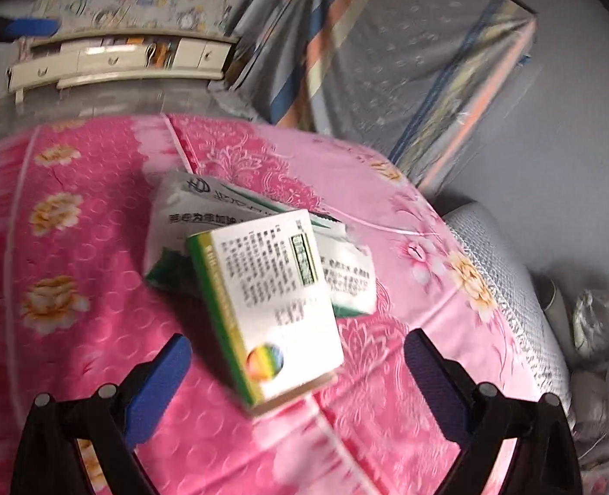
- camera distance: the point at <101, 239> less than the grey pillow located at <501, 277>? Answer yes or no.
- Yes.
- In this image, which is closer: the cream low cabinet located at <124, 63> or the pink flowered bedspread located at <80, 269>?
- The pink flowered bedspread.
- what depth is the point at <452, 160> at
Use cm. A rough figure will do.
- Around 122 cm.
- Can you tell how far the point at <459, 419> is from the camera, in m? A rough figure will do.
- Around 0.06 m.
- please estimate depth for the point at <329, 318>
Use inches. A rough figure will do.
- Around 5 in.
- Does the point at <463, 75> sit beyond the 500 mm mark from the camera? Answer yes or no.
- Yes.
